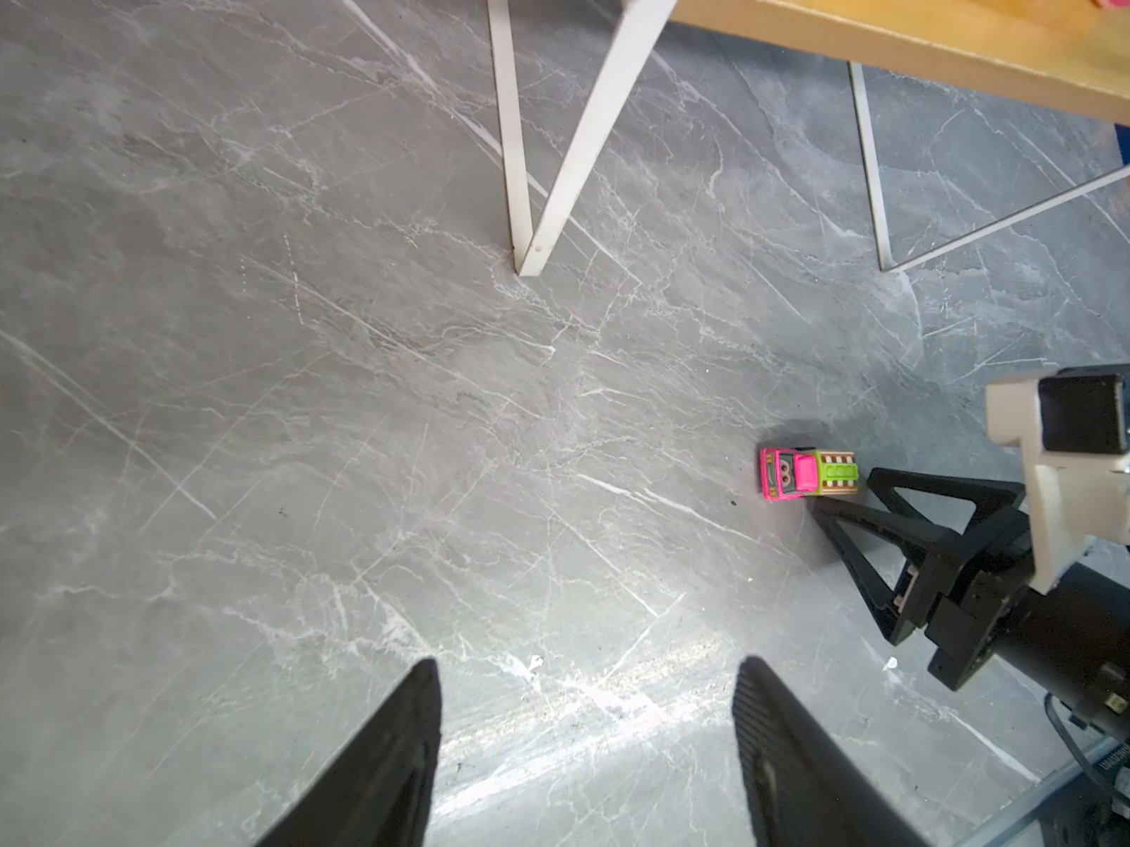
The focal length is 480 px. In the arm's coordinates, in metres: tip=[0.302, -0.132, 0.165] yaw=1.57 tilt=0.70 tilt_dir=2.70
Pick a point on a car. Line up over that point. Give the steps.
Car: pixel (804, 471)
Going straight down, the gripper lands at: (482, 572)
Error right in the picture ≈ 0.193 m
Error up in the picture ≈ 0.048 m
Picture right, in the arm's axes = (cos(yaw), sin(yaw)) = (cos(1.57), sin(1.57)) = (0.001, 1.000)
Picture up, in the arm's axes = (-sin(yaw), cos(yaw)) = (-1.000, 0.001)
Move = error right · picture right + error up · picture up = 0.193 · (0.001, 1.000) + 0.048 · (-1.000, 0.001) = (-0.048, 0.193) m
Target = tip + move = (0.302, -0.132) + (-0.048, 0.193) = (0.254, 0.061) m
Distance to move = √((-0.048)² + 0.193²) = 0.199 m
Lined up to begin with (within 0.02 m)? 0.199 ≥ 0.02, so no
